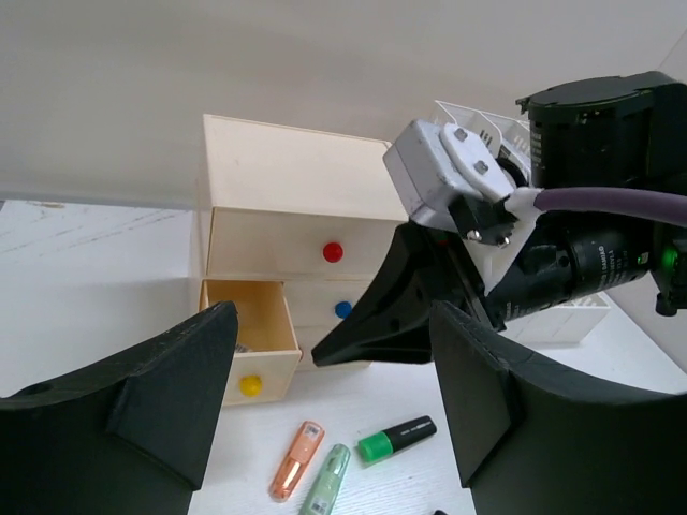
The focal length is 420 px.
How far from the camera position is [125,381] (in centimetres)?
7.8

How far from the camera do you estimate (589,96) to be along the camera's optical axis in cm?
20.2

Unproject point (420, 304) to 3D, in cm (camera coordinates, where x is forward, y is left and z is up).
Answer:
(21.5, -3.8, -2.1)

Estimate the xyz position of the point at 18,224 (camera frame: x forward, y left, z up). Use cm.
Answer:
(56.8, 44.8, 5.3)

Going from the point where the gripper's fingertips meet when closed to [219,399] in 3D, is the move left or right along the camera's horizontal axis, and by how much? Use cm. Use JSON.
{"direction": "left", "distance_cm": 3.3}

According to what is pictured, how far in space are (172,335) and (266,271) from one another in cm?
28.6

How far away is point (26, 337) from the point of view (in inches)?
17.81

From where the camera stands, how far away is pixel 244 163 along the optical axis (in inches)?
15.49

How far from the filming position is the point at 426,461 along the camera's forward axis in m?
0.48

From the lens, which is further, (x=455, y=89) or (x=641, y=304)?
(x=641, y=304)

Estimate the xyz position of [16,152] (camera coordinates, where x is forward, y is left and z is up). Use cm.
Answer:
(59.2, 47.0, 15.8)

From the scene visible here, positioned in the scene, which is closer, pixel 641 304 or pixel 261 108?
pixel 261 108

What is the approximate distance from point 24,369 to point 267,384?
266mm

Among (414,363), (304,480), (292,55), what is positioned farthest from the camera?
(292,55)

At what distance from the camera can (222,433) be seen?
0.44 meters

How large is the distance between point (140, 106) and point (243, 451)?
48.9cm

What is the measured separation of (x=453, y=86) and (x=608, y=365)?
55.1 centimetres

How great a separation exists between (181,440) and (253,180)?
0.990 ft

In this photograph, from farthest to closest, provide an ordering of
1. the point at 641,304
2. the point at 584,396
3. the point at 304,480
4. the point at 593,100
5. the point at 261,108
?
the point at 641,304, the point at 261,108, the point at 304,480, the point at 593,100, the point at 584,396

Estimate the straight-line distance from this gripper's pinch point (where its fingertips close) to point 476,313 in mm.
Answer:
87

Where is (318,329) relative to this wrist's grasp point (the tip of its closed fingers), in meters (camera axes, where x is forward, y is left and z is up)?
(0.331, 0.026, -0.060)

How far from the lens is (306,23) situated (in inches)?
23.02

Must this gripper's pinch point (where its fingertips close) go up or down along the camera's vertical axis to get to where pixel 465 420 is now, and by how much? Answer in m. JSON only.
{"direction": "down", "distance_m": 0.023}

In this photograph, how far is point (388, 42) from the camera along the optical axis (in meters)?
0.64

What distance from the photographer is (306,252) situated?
15.43 inches

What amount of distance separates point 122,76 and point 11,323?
0.34 meters

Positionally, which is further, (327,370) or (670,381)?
(670,381)
